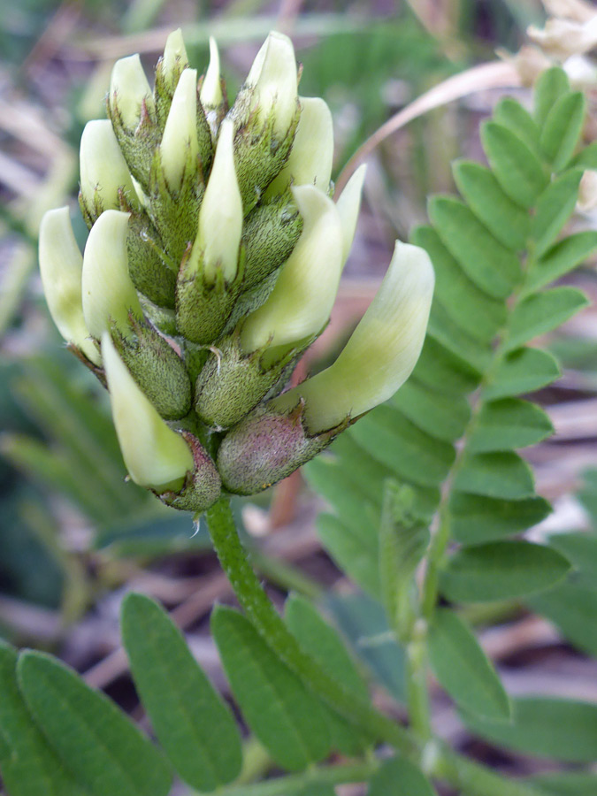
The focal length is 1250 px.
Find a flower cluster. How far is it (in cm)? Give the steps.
Position in the image: (220, 278)
Edges: (178, 34), (256, 490)
Apparent span = sqrt((256 - 178)^2 + (490 - 34)^2) = 463 px
True span ≈ 3.1 cm
Depth = focal length * true span / apparent span = 1250 * 3.1 / 463 = 8.4 cm
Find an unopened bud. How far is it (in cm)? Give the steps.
Position in the image: (373, 348)
Edges: (311, 432), (430, 261)
Apparent span = sqrt((430 - 311)^2 + (432 - 261)^2) = 208 px
True span ≈ 1.4 cm
Depth = focal length * true span / apparent span = 1250 * 1.4 / 208 = 8.4 cm
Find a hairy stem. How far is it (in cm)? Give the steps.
Position in the image: (288, 642)
Edges: (207, 513), (414, 757)
Apparent span = sqrt((414 - 207)^2 + (757 - 513)^2) = 320 px
True span ≈ 2.5 cm
Depth = focal length * true span / apparent span = 1250 * 2.5 / 320 = 9.8 cm
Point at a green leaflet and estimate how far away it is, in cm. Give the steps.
Position in the image: (179, 698)
Edges: (128, 595), (222, 783)
Apparent span = sqrt((222 - 128)^2 + (783 - 595)^2) = 210 px
True span ≈ 1.8 cm
Depth = focal length * true span / apparent span = 1250 * 1.8 / 210 = 10.7 cm
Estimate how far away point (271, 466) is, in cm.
8.6
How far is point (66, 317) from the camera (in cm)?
8.8
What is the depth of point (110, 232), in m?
0.081
